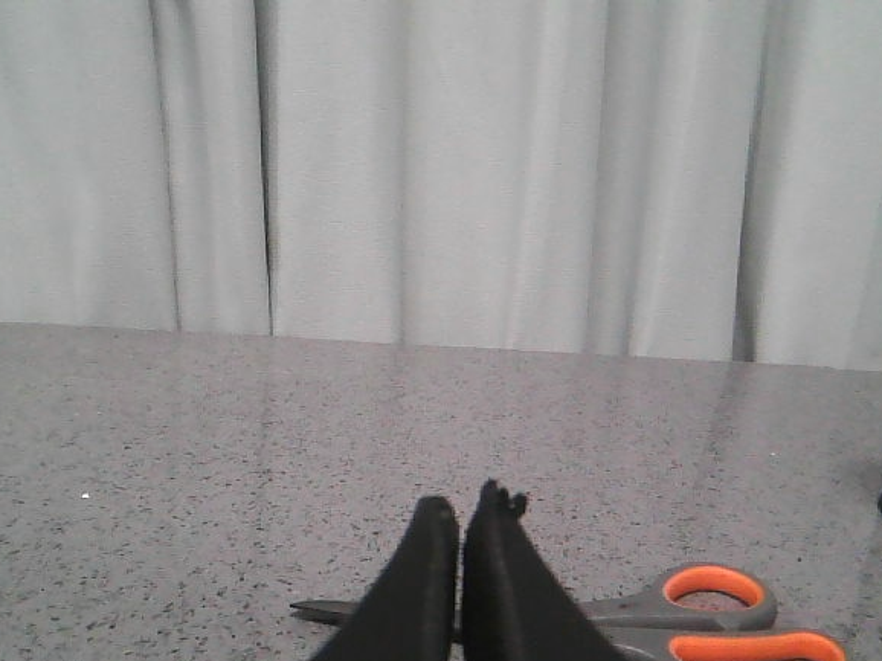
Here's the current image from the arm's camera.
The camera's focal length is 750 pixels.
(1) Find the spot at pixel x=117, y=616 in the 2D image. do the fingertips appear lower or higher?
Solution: higher
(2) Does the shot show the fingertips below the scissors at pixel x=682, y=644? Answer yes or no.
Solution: no
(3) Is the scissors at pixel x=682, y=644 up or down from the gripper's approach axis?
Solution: down
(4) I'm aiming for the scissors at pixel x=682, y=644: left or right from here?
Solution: right
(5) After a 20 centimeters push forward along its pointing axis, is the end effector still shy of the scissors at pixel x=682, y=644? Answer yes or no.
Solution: no
